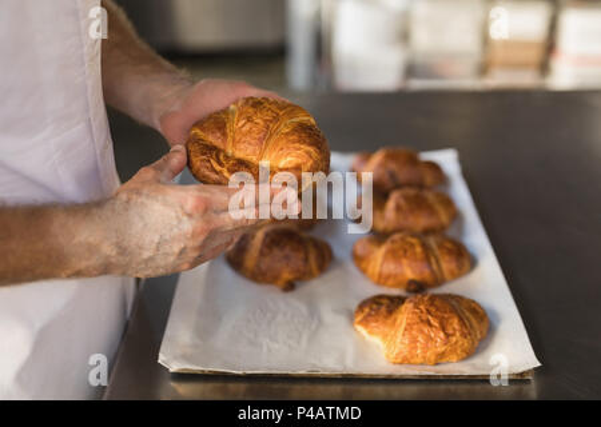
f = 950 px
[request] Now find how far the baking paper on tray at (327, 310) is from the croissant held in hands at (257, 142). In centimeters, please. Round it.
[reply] 21 centimeters.
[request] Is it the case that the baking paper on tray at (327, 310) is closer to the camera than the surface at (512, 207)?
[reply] Yes.
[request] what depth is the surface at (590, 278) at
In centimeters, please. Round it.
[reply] 107 centimeters.
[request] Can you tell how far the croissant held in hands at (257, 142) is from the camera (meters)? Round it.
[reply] 0.95 meters.
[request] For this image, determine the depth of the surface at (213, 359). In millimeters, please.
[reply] 959 millimeters.
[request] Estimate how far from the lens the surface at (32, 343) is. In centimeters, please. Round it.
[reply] 87 centimeters.
